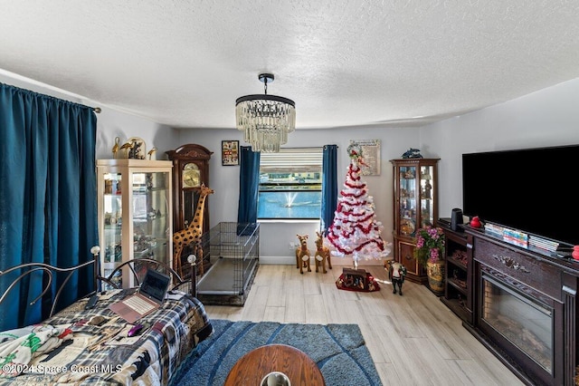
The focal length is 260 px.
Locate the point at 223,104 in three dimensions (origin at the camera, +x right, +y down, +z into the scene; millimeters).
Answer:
(-710, -955, 2783)

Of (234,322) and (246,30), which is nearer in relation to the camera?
(246,30)

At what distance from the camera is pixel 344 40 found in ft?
4.65

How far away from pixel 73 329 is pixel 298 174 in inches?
139

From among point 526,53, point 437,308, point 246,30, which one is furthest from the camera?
point 437,308

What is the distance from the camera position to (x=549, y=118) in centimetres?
224

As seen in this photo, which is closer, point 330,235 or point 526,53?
point 526,53

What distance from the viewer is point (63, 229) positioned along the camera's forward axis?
7.52 ft

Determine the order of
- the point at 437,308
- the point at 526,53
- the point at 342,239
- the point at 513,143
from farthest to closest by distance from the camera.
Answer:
the point at 342,239 → the point at 437,308 → the point at 513,143 → the point at 526,53

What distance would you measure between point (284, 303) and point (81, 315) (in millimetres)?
2031

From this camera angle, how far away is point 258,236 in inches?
181

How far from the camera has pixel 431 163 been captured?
379cm

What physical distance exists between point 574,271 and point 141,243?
384 cm

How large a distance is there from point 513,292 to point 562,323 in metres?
0.42

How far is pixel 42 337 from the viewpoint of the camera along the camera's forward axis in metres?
1.63

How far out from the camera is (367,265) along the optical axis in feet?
14.7

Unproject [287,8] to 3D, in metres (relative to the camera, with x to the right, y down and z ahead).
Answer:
(-0.01, -0.82, 1.14)

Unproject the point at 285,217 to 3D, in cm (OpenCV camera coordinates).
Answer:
(-7, 44, 470)

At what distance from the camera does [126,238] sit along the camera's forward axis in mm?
2703

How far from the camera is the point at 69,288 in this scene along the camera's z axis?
2297 millimetres

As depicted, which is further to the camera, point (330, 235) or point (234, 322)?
point (330, 235)

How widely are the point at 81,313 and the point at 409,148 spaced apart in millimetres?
4698

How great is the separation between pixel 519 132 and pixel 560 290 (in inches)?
60.2
